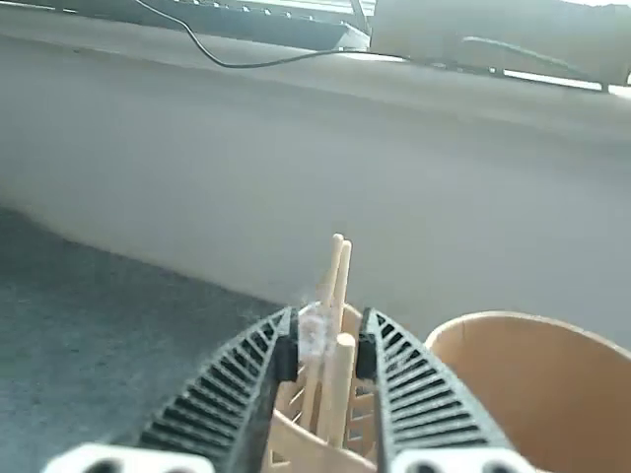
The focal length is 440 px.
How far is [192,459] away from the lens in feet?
0.236

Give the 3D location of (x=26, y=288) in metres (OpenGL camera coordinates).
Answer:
(-0.324, -0.055, -0.480)

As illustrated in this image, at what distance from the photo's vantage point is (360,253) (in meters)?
0.441

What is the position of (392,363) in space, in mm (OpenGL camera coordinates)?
(15, -29, -103)

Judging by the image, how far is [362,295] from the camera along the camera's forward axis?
1.496 ft

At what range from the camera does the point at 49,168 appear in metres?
0.562

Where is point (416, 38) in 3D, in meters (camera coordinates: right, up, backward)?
(0.067, 0.149, -0.334)

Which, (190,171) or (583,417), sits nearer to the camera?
(583,417)

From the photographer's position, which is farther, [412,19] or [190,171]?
[190,171]

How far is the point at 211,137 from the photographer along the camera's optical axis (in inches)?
18.05

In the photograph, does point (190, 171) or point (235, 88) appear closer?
point (235, 88)

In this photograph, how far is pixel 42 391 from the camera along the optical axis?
0.355 metres

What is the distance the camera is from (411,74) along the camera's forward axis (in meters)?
0.336

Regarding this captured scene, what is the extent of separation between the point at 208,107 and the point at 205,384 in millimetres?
396

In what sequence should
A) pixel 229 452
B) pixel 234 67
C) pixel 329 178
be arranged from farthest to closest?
pixel 329 178 → pixel 234 67 → pixel 229 452

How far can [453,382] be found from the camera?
3.73 inches

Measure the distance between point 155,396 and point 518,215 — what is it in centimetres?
33.4

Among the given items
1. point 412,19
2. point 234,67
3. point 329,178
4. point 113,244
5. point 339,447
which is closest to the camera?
point 339,447

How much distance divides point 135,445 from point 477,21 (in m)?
0.329

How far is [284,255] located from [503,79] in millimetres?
269

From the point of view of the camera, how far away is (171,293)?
501 mm

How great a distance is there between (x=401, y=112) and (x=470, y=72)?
0.067 metres

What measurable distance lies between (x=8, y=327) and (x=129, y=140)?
0.736 feet
